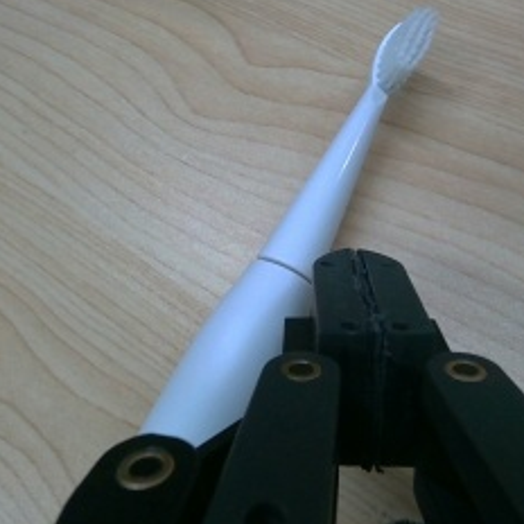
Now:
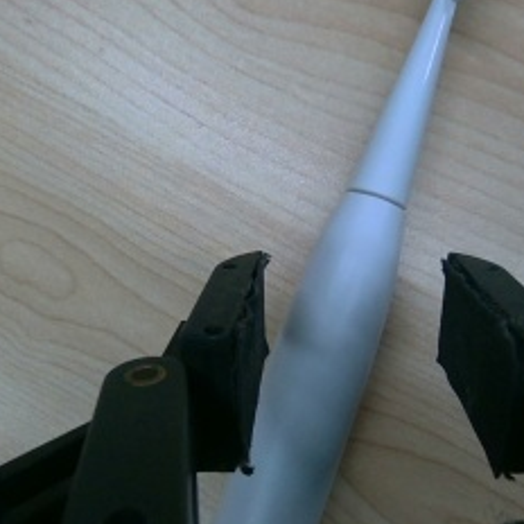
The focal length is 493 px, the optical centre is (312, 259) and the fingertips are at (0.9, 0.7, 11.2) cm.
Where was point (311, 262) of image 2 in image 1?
[202, 330]
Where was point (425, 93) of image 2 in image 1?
[346, 174]
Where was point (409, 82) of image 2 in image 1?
[329, 164]
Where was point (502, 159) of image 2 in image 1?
[434, 238]
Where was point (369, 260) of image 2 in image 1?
[257, 325]
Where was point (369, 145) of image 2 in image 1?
[283, 220]
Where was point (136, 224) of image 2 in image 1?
[64, 298]
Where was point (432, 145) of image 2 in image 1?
[357, 225]
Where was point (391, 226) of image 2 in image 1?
[290, 295]
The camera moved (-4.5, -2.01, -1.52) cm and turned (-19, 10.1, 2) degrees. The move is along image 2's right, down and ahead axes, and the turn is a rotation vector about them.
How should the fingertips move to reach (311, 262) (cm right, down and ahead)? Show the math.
Same point in image 1: (202, 330)
Lens distortion: small
Corrected for the turn = (202, 330) rotated by (19, -10.1, -2) degrees = (104, 170)
Parallax in x = 104 - 311 = -207 px
Pixels from centre = 104 - 312 = -208 px
Depth = (focal length * move right - pixels from centre * move ahead) / parallax = (493 * (-4.5) - (-208) * (-1.52)) / (-207) = (-2218.5 - 316.16) / (-207) = -2534.66 / (-207) = 12.2 cm
Right of the camera = (x - centre x) * depth / focal length = (311 - 312) * 12.2 / 493 = 0.0 cm
Down from the camera = (y - centre y) * depth / focal length = (262 - 259) * 12.2 / 493 = 0.1 cm
From the fingertips = (right, down, depth) - fingertips = (0.0, 0.1, 12.2) - (0.9, 0.7, 11.2) = (-0.9, -0.6, 1.0) cm
Between the fingers? maybe
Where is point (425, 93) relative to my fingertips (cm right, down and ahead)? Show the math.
Same point in image 1: (346, 174)
Lens distortion: small
Corrected for the turn = (346, 174) rotated by (19, -10.1, -2) degrees = (250, -13)
Parallax in x = 250 - 425 = -175 px
Pixels from centre = 250 - 312 = -62 px
Depth = (focal length * move right - pixels from centre * move ahead) / parallax = (493 * (-4.5) - (-62) * (-1.52)) / (-175) = (-2218.5 - 94.24) / (-175) = -2312.74 / (-175) = 13.2 cm
Right of the camera = (x - centre x) * depth / focal length = (425 - 312) * 13.2 / 493 = 3.0 cm
Down from the camera = (y - centre y) * depth / focal length = (93 - 259) * 13.2 / 493 = -4.4 cm
From the fingertips = (right, down, depth) - fingertips = (3.0, -4.4, 13.2) - (0.9, 0.7, 11.2) = (2.1, -5.1, 2.0) cm
Between the fingers? no
